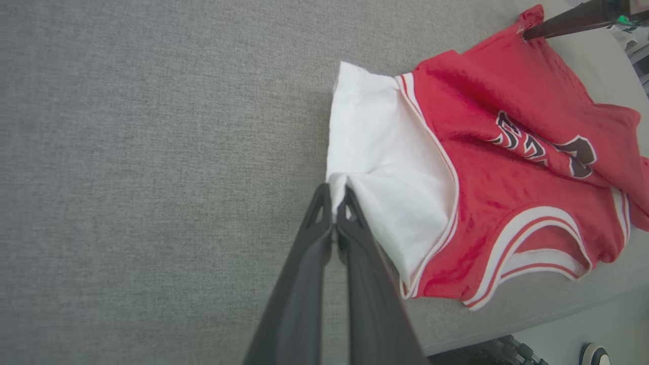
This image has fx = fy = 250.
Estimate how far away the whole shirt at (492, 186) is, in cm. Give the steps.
Real size ≈ 19.8 cm
Edges: (453, 51), (518, 275)
Size in the image = √((518 − 453)² + (275 − 51)²) = 233 px
Depth = focal length × real size / size in the image = 250 × 19.8 / 233 = 21.2 cm
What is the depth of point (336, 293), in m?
0.160
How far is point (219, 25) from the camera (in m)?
0.162
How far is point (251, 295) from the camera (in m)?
0.143
